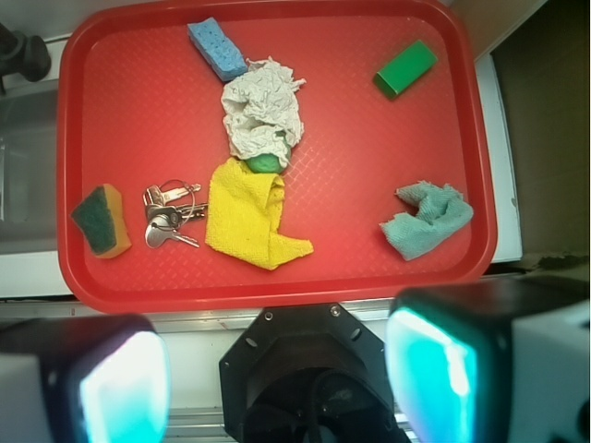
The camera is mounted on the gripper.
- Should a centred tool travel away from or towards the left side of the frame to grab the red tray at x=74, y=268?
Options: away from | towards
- towards
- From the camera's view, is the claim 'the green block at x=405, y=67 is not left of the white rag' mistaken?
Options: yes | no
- no
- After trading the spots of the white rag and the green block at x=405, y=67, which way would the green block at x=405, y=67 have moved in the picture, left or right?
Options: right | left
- left
